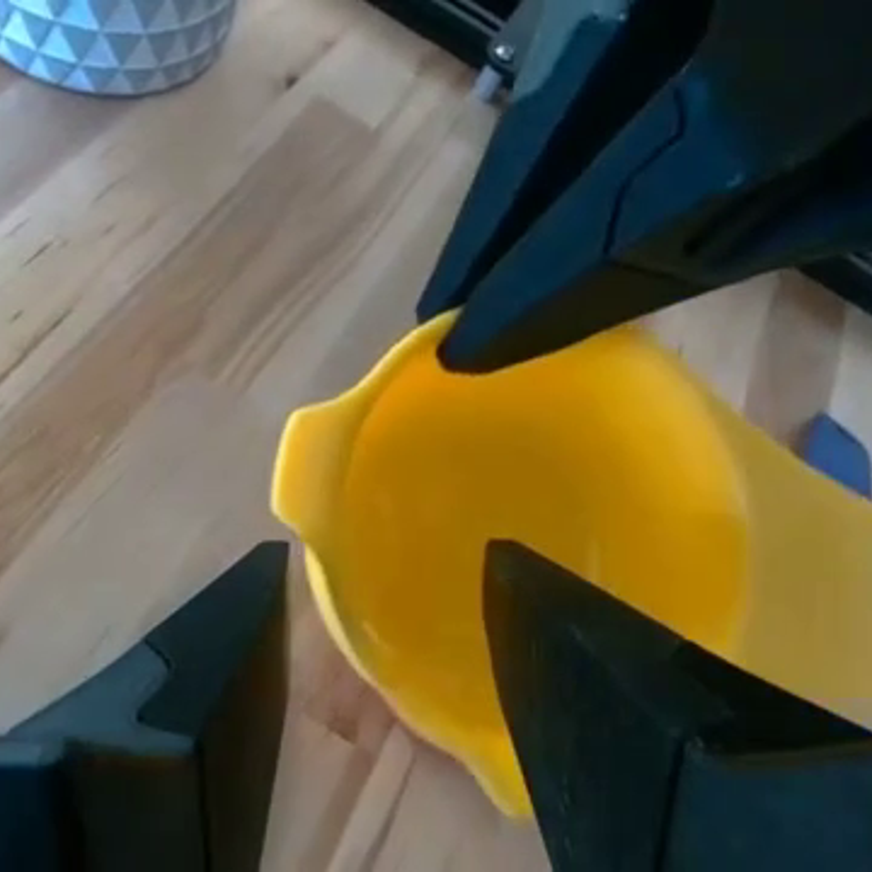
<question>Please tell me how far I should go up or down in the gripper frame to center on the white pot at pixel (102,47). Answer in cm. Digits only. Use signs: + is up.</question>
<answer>9.9</answer>
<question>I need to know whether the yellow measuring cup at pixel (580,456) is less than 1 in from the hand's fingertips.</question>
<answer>No.</answer>
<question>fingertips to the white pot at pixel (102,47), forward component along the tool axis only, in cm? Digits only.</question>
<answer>26.4</answer>
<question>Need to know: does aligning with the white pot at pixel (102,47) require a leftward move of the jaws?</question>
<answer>Yes.</answer>
